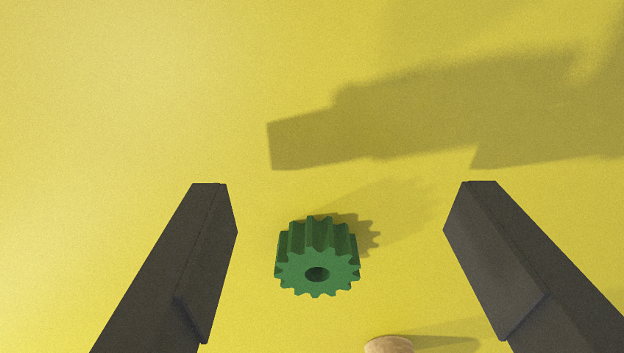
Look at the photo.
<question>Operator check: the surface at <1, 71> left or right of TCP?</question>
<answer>Left.</answer>
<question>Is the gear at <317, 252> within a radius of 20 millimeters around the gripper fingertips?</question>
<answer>No.</answer>
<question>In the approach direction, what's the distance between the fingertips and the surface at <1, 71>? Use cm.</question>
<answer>Approx. 3.2 centimeters.</answer>
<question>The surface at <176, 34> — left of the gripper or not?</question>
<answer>Yes.</answer>
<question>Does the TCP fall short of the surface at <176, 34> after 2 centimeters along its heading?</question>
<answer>Yes.</answer>
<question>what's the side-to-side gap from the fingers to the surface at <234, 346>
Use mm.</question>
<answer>73 millimeters to the left.</answer>
